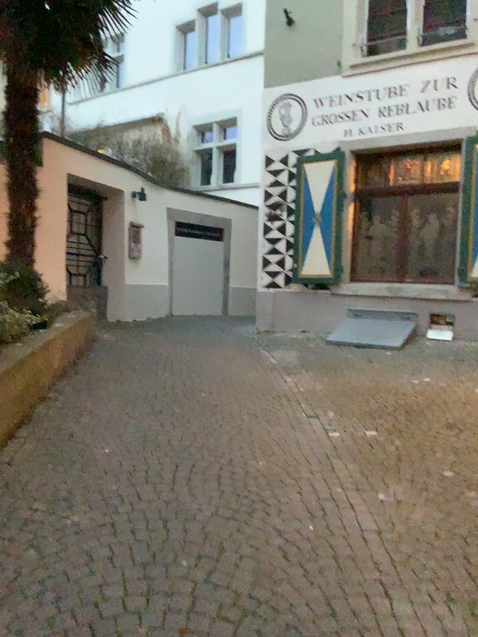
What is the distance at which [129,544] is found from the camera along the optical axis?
2.17 metres

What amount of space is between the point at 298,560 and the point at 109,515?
0.87m

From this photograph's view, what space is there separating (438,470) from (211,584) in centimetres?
177

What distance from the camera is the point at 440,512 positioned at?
2.65 m

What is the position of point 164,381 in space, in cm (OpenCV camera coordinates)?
(-69, 65, 494)

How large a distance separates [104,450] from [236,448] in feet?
2.68

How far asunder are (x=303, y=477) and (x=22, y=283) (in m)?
2.98

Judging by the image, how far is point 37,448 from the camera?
3.10 meters

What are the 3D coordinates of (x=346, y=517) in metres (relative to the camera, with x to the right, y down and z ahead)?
(0.53, 1.01, 2.59)

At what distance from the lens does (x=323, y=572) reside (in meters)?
2.12

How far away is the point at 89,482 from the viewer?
8.88ft

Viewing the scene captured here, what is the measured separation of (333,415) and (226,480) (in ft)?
5.13

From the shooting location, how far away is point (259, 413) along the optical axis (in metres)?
4.16

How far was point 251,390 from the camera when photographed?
482 centimetres

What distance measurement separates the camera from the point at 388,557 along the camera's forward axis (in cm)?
226

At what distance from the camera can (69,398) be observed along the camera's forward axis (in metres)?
4.13

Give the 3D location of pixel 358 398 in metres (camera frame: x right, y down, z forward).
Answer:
(1.07, 0.77, 4.70)
